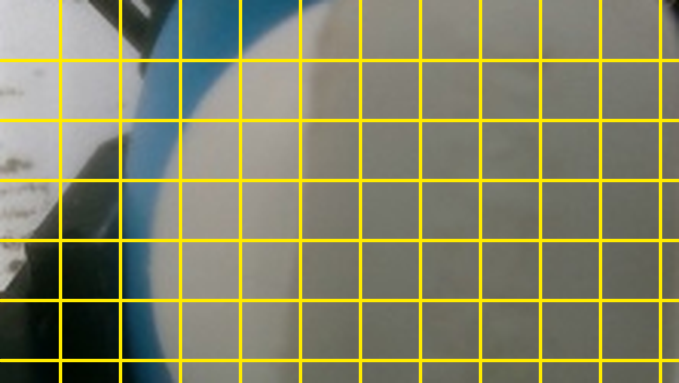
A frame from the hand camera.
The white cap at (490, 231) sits 0.060 metres from the camera.
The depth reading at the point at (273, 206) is 0.062 metres.
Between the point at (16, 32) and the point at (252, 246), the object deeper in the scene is the point at (16, 32).
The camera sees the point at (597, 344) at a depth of 0.065 metres.
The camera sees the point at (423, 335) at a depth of 0.062 metres.
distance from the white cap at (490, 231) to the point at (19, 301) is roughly 0.052 metres
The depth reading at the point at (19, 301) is 0.073 metres.
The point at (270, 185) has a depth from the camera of 0.062 metres.
